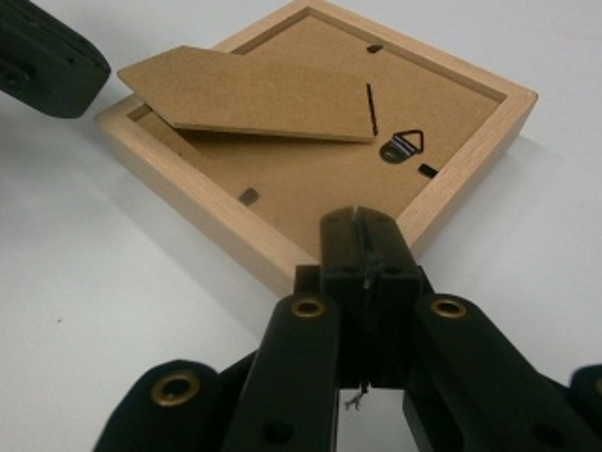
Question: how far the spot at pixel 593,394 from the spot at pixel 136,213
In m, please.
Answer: 0.155 m.

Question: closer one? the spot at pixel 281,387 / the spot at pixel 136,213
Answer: The spot at pixel 281,387.

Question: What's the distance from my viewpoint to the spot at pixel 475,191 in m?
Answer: 0.166 m.

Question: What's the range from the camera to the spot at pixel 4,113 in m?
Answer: 0.202 m.

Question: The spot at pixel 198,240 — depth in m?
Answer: 0.156 m.

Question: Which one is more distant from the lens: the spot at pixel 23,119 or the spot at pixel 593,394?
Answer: The spot at pixel 23,119.

